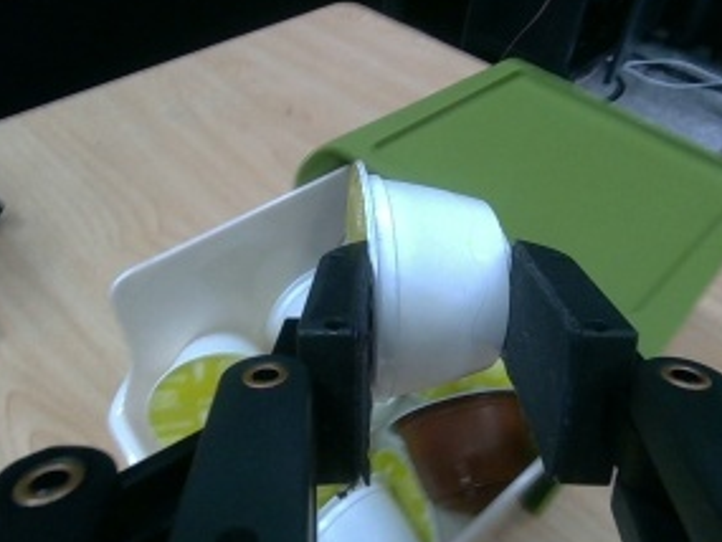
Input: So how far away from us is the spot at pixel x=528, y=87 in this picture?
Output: approximately 26.6 cm
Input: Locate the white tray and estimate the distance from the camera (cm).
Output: x=219, y=267, 21.3 cm
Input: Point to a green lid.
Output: x=558, y=178
